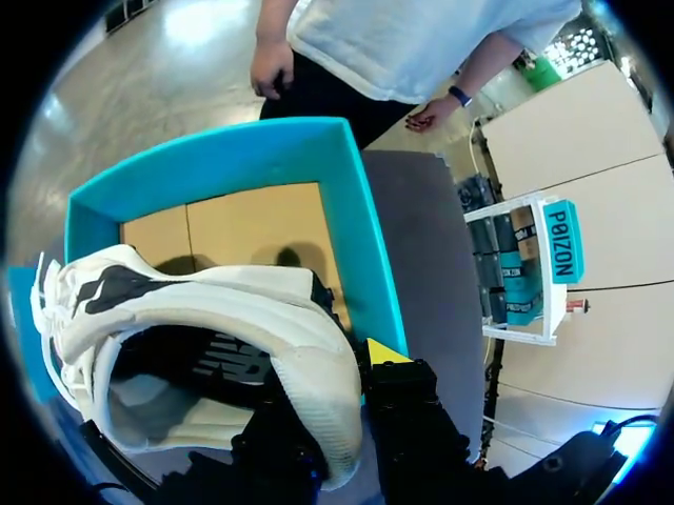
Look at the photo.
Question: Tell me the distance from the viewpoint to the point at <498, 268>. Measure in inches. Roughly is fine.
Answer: 44 inches

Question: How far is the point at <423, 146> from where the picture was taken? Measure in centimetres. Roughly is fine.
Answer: 149 centimetres

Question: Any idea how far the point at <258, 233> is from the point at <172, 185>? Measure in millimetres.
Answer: 145 millimetres

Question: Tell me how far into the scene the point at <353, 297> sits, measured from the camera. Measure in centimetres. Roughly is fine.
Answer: 30 centimetres

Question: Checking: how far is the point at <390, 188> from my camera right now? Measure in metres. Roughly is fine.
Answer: 0.39 metres

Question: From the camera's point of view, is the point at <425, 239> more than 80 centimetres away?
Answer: No

